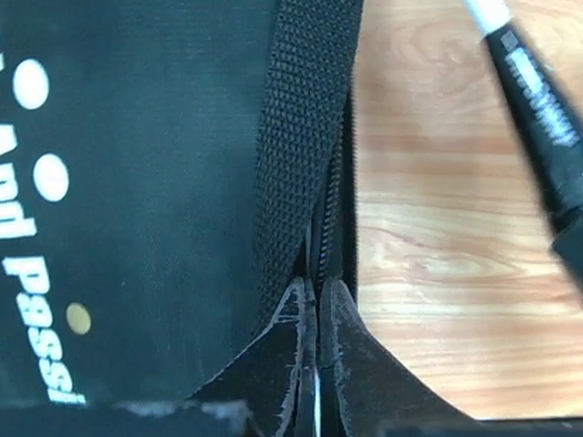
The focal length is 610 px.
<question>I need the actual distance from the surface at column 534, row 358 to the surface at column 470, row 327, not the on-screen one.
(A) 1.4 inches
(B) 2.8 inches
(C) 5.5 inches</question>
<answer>(A)</answer>
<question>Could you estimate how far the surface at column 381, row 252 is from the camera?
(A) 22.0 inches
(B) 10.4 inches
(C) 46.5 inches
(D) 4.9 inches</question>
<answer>(B)</answer>
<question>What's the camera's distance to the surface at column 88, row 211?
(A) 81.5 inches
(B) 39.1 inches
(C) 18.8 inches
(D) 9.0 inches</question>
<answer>(D)</answer>
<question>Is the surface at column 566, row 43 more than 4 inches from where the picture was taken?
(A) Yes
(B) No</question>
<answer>(A)</answer>
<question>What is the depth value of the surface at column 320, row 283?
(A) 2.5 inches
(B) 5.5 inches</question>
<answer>(B)</answer>
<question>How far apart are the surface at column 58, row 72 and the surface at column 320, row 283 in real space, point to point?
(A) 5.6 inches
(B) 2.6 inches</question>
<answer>(A)</answer>
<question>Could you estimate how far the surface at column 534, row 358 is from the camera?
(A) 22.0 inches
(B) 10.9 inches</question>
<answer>(B)</answer>
